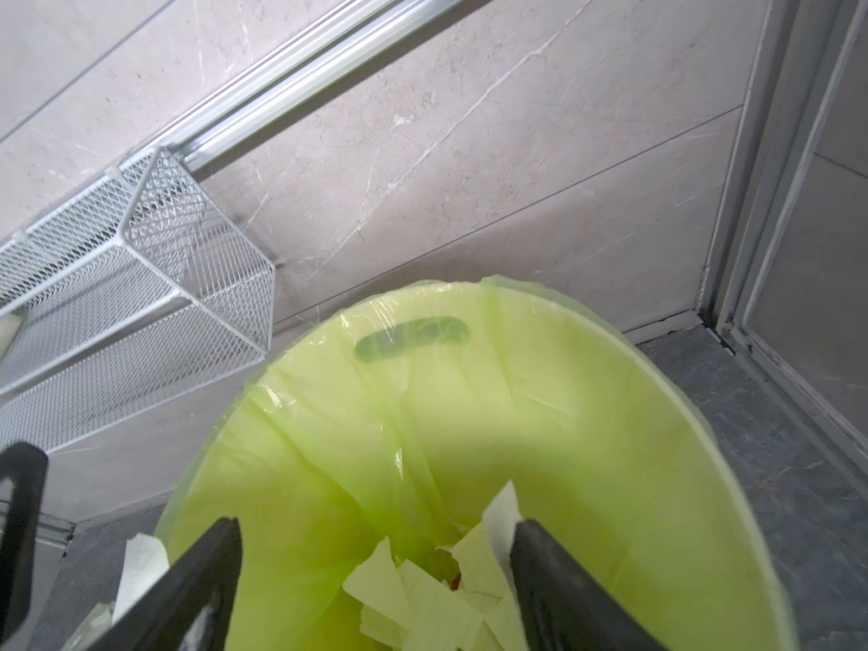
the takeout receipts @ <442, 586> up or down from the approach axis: down
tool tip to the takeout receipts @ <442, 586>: 26 centimetres
